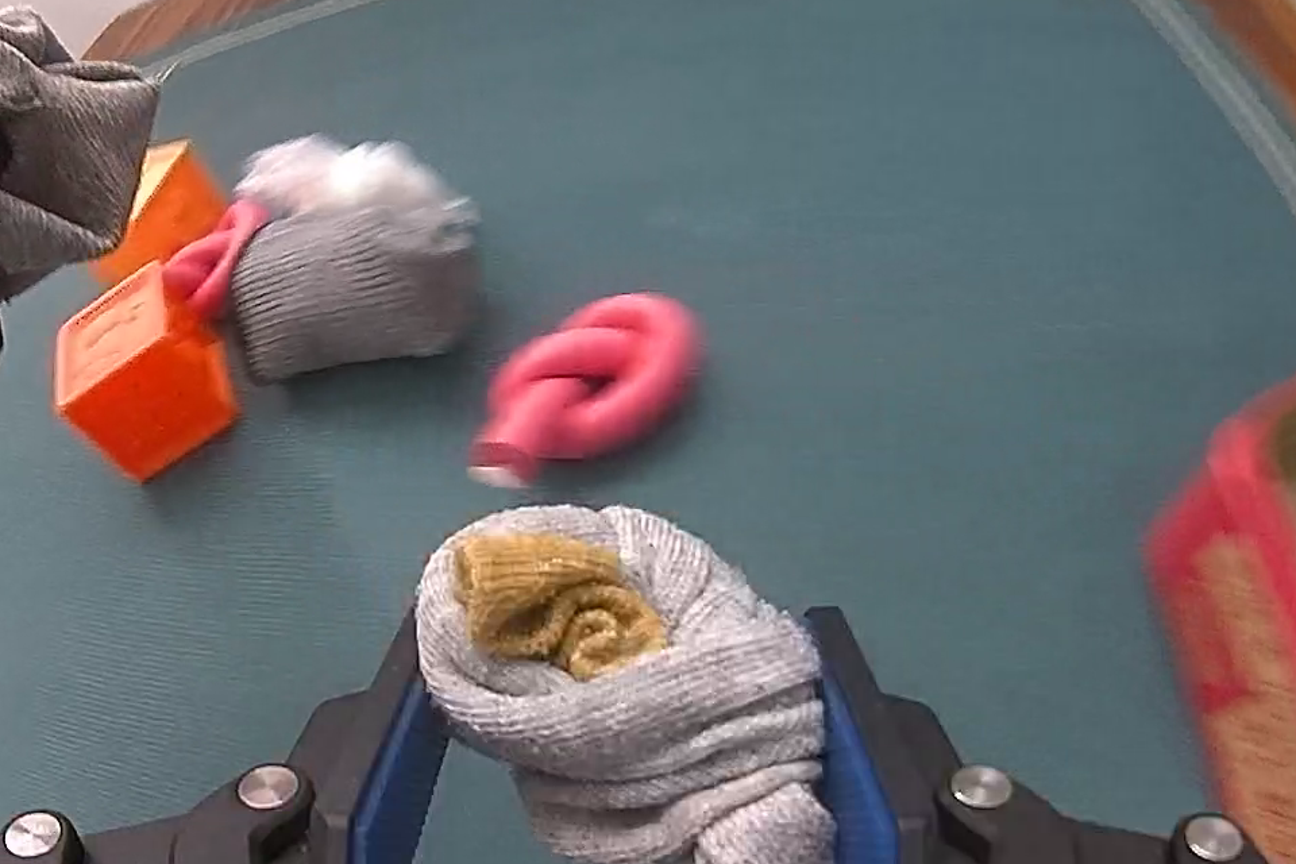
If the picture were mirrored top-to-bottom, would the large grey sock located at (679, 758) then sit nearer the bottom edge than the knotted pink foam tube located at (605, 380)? no
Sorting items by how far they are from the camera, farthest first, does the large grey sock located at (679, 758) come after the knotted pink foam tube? yes
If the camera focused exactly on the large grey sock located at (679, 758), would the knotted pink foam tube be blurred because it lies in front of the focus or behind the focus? behind the focus
